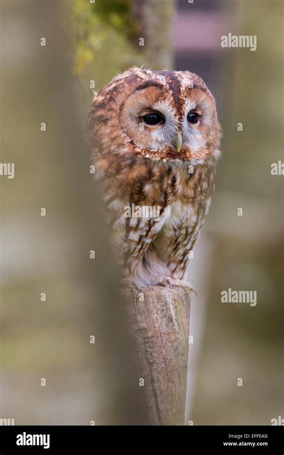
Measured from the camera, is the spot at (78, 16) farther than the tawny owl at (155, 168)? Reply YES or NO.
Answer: YES
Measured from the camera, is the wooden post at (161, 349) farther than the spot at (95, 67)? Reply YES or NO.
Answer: NO
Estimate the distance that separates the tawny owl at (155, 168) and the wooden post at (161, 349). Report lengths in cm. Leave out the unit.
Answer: 25.6
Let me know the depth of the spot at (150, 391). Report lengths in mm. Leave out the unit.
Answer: 945
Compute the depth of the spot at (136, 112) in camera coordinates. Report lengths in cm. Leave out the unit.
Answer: 103.5
